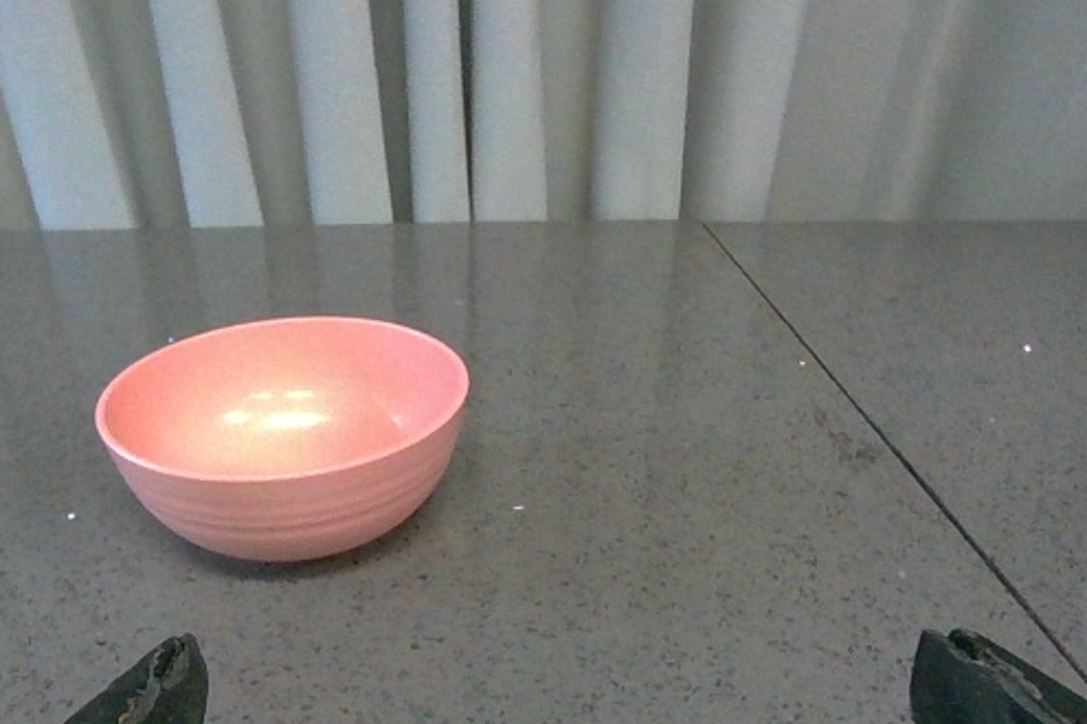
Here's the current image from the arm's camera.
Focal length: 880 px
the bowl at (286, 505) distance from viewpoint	27.7cm
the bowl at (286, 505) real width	11.5cm
